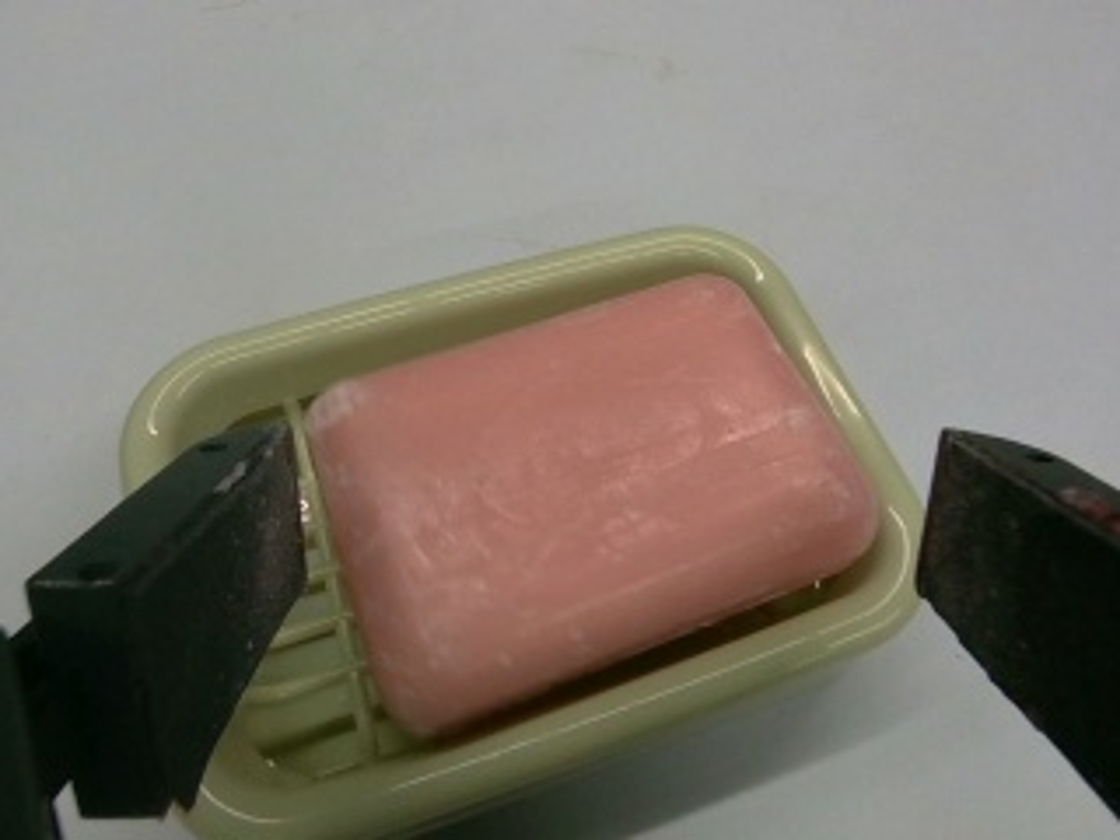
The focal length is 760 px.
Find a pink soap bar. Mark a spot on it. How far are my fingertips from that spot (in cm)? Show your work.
Where the fingertips would meet: at (600, 471), depth ≈ 11.4 cm
Pink soap bar: at (593, 481), depth ≈ 11.0 cm
Ahead = object depth - fingertip depth = 11.0 - 11.4 = -0.4 cm
Right of the fingertips ≈ -0.1 cm
Down from the fingertips ≈ 0.1 cm
Straight-line distance = √(ahead² + right² + down²) = √((-0.4)² + (-0.1)² + 0.1²) = 0.4 cm
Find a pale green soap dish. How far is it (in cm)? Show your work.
Pixel: (337, 743)
Edge pixels: (456, 277), (579, 766)
Size in the image = √((579 - 456)² + (766 - 277)²) = 504 px
Physical size ≈ 8.5 cm
Depth = focal length · physical size / size in the image = 760 · 8.5 / 504 = 12.8 cm
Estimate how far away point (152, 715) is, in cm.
6.3
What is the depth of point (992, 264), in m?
0.190
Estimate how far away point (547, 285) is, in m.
0.143
